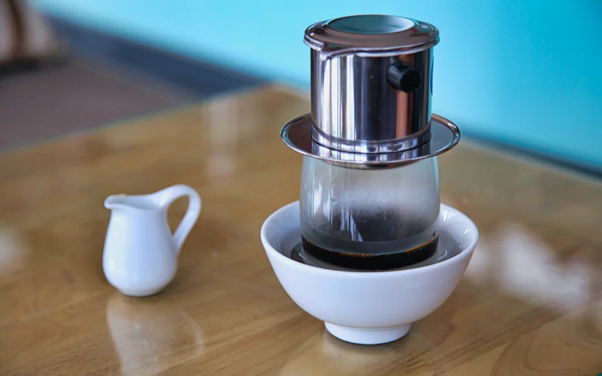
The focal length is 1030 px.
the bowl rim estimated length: 0.108 m.
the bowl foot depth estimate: 0.577 m.
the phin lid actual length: 0.067 m.
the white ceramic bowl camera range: 0.532 m.
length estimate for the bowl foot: 0.045 m.
